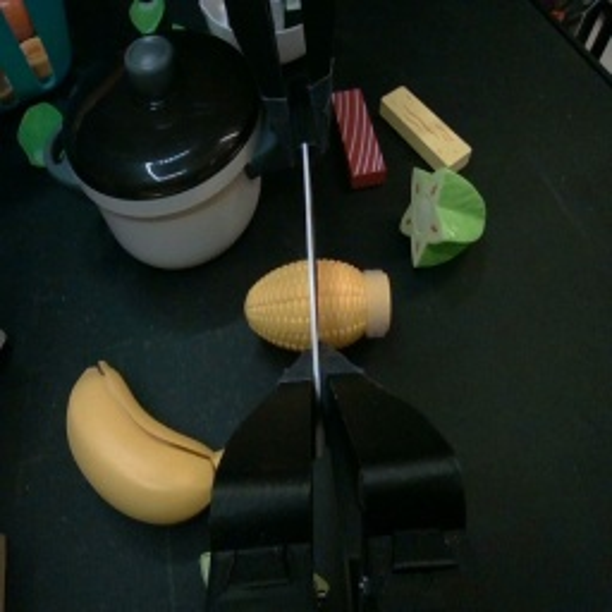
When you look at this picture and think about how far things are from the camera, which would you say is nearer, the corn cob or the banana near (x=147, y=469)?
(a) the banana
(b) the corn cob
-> a
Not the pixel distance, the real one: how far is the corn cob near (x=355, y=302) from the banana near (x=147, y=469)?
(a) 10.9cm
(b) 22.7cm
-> a
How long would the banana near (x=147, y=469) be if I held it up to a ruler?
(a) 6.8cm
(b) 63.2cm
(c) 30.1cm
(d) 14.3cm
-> a
